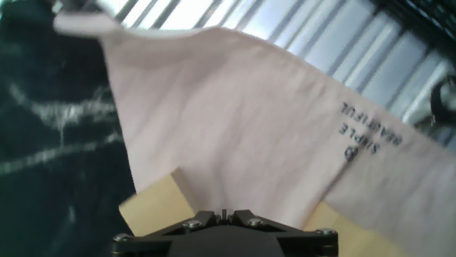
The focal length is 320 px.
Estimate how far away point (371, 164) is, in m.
0.378
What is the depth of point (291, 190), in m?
0.376
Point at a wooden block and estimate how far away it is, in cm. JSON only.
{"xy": [165, 204], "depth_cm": 31.8}
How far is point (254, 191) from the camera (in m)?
0.376
